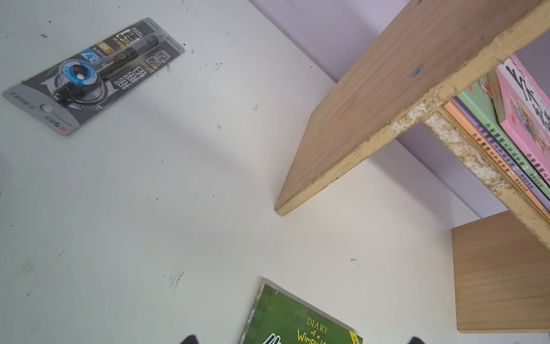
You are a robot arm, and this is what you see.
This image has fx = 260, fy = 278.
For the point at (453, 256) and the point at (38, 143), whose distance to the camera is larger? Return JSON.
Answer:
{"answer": "point at (453, 256)"}
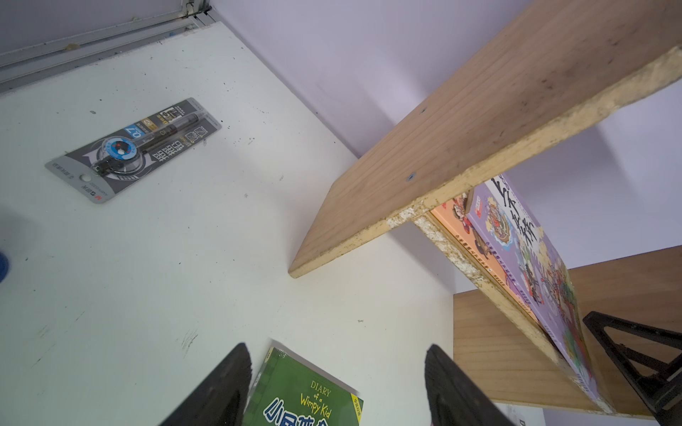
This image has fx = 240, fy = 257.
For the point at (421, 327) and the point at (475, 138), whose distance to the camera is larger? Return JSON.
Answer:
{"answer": "point at (421, 327)"}
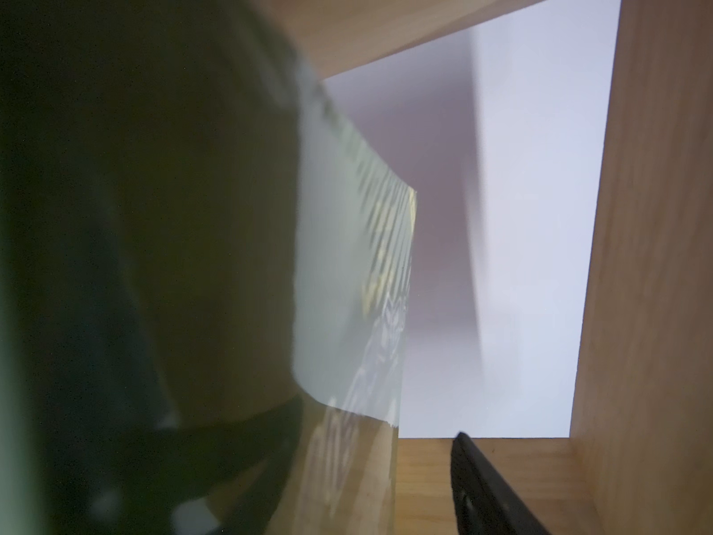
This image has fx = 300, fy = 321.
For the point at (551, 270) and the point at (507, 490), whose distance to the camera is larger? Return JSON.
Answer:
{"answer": "point at (551, 270)"}
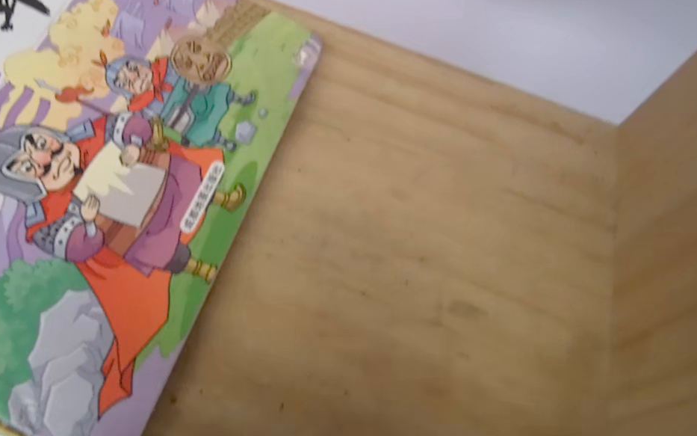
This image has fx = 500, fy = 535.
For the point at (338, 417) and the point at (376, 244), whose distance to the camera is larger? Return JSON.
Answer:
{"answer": "point at (376, 244)"}
